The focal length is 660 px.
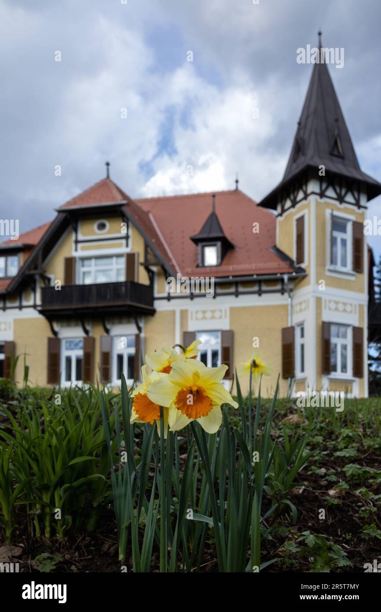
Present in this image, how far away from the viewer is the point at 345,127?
71.0ft

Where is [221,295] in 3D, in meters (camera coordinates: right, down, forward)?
(0.98, -0.32, 20.36)

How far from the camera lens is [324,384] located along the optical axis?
1853cm

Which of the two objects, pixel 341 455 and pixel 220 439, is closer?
pixel 220 439

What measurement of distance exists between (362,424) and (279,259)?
589 inches

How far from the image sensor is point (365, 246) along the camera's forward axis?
20.6 m

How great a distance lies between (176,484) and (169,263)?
1786 centimetres

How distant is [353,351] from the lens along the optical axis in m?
19.6

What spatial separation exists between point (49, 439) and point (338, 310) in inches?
675

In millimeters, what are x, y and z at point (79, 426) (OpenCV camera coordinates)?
(-545, 591, 3217)

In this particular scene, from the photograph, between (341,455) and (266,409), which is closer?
(341,455)

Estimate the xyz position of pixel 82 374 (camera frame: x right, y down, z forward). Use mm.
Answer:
(-3440, 2193, 20875)

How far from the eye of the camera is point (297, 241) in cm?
2003

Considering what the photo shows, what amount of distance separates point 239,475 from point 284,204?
1902 centimetres

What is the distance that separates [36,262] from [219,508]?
65.0 feet

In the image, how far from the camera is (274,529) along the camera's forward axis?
11.0 ft

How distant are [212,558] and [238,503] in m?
0.56

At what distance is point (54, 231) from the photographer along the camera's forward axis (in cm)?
2164

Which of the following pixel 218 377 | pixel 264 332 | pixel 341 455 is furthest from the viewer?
pixel 264 332

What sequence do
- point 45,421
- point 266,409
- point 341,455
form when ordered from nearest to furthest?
point 45,421, point 341,455, point 266,409

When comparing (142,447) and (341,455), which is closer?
(142,447)

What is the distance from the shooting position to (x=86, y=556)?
9.90ft

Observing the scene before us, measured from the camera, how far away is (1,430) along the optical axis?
3260mm
